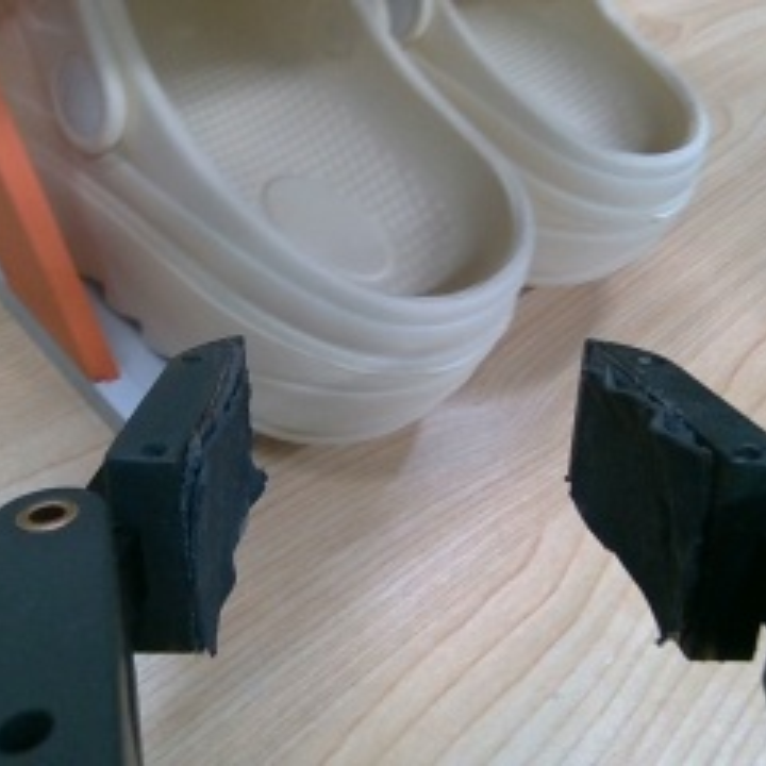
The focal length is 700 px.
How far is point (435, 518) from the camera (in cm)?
18.9
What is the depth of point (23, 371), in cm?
17.9
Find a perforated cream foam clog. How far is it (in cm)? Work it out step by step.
Pixel: (295, 212)
Edge pixels: (106, 286), (397, 52)
Span in the image = sqrt((397 - 106)^2 + (286 - 52)^2) = 373 px
Real span: about 9.5 cm
Depth = focal length * real span / span in the image = 700 * 9.5 / 373 = 17.8 cm
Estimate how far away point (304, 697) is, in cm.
15.6
